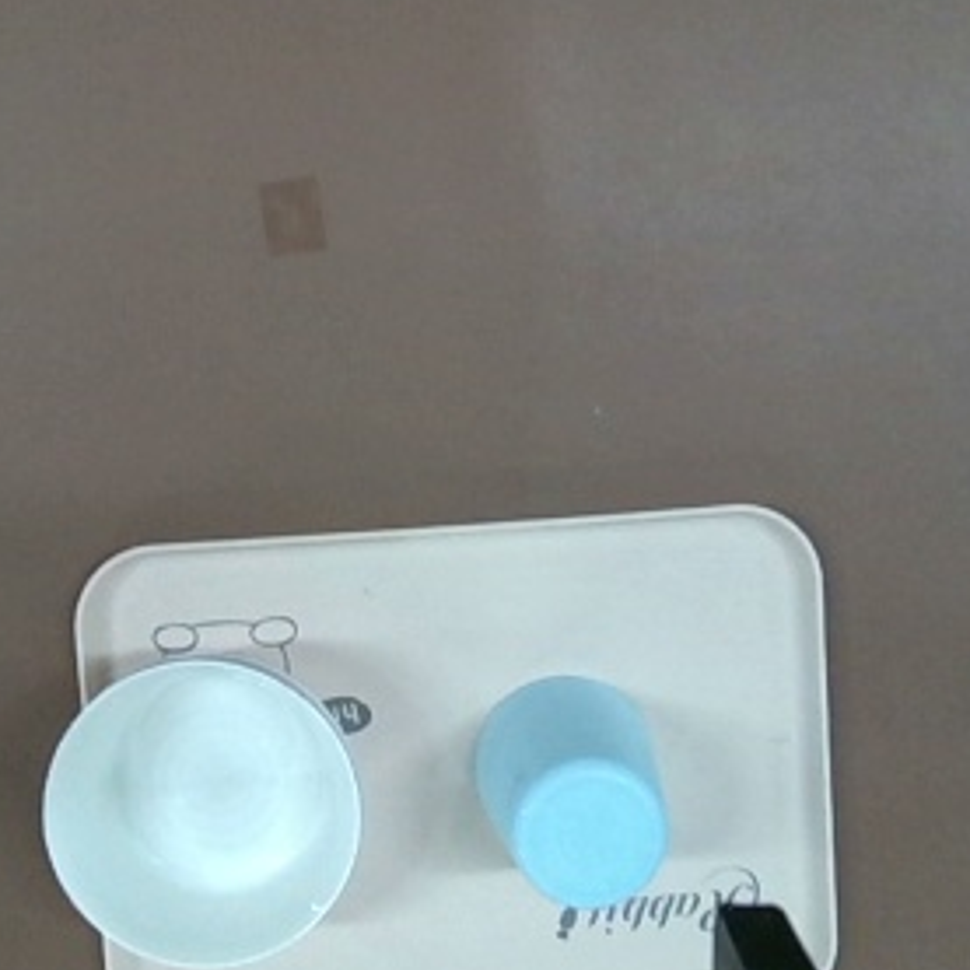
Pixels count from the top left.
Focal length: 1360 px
| the white bowl breadth | 11.9 centimetres |
| farther from camera (the tray vs the light blue cup) | The tray |
| d(the white bowl at (197, 814), the tray at (744, 579)) | 24.4 centimetres |
